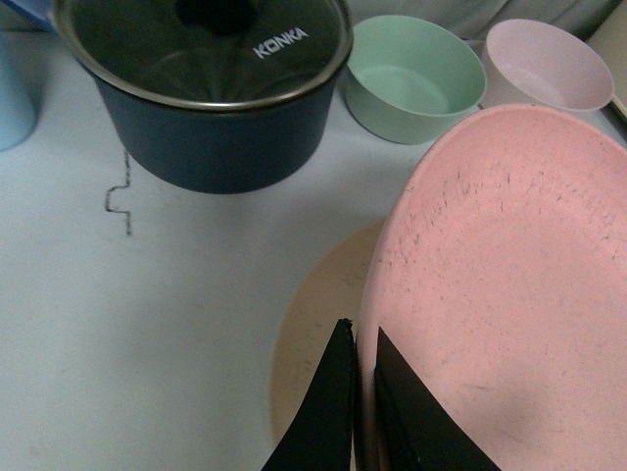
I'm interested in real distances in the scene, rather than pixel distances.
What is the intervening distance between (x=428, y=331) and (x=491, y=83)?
11.57 inches

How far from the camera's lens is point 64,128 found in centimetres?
28.2

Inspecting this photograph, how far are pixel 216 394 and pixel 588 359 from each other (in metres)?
0.17

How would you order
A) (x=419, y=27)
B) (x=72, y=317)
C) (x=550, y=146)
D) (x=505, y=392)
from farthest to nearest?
1. (x=419, y=27)
2. (x=72, y=317)
3. (x=550, y=146)
4. (x=505, y=392)

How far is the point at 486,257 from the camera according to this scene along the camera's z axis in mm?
151

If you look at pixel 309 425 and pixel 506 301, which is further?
pixel 506 301

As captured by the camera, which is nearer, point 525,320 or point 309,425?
point 309,425

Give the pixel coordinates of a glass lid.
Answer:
(212, 88)

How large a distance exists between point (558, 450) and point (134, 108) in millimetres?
241

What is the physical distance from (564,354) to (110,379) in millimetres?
216

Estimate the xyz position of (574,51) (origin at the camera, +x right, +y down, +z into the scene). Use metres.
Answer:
(0.250, -0.182, 0.371)

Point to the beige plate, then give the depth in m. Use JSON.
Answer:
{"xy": [317, 324], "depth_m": 0.209}

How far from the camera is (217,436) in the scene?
201 mm

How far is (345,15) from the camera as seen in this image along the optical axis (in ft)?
0.82

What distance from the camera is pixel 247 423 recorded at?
205 mm

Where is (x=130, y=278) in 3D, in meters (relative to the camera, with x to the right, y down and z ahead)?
(-0.111, 0.022, 0.236)

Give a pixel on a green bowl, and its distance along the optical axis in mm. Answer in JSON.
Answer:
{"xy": [416, 78], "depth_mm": 358}

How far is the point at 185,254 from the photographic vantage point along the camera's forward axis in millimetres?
249

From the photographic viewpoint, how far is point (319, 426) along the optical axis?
0.07 metres

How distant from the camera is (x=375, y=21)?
0.33 meters
